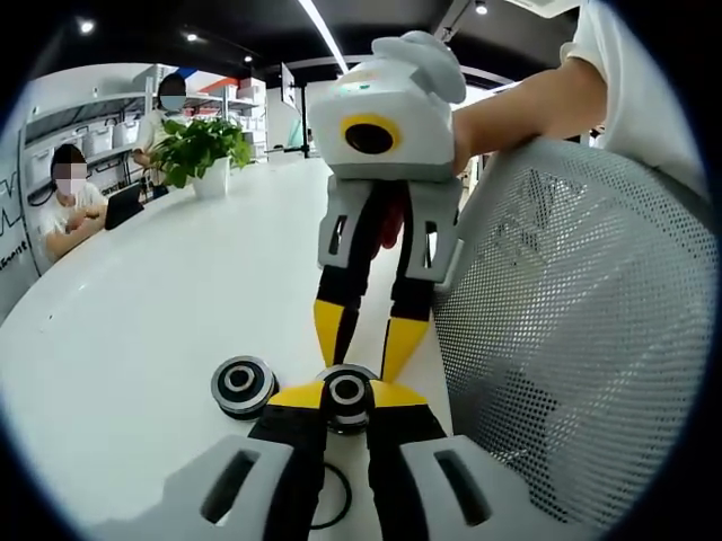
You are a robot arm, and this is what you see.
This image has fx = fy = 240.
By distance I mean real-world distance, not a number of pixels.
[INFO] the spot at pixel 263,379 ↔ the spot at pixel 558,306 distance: 18.9cm
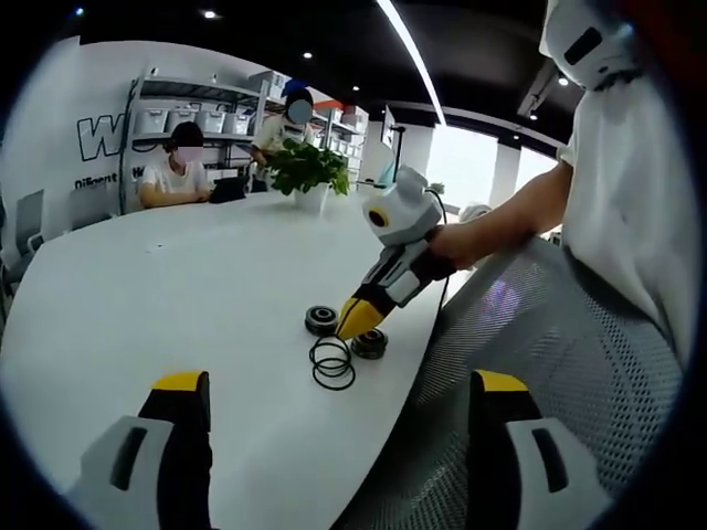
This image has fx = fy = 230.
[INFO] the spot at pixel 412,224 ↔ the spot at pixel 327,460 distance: 23.3cm
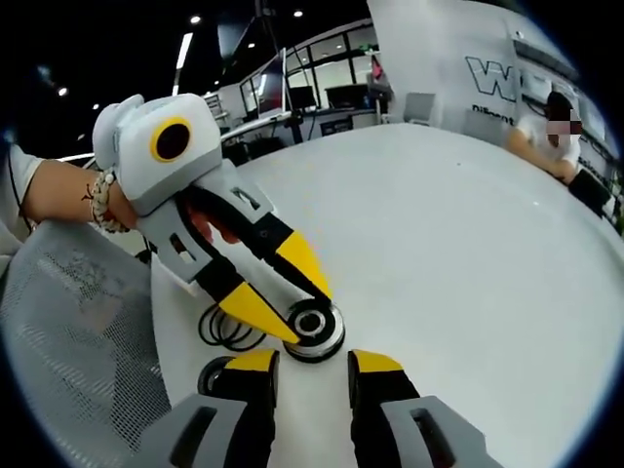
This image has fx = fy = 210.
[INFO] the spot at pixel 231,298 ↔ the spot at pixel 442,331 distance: 14.3cm
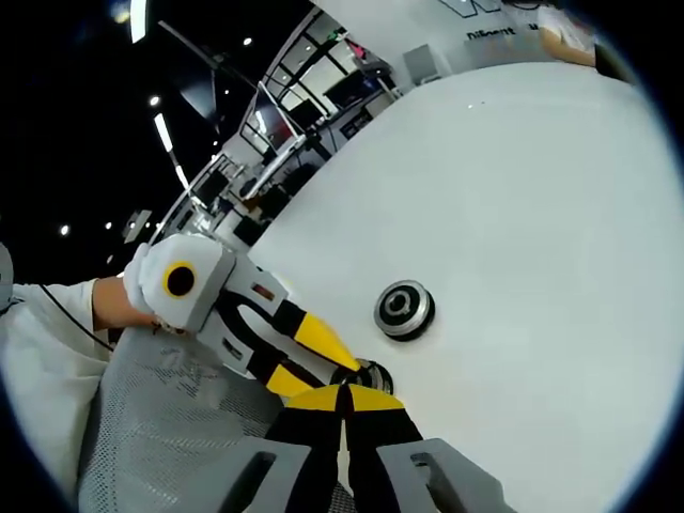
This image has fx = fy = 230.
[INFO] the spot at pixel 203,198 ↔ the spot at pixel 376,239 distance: 366.3cm
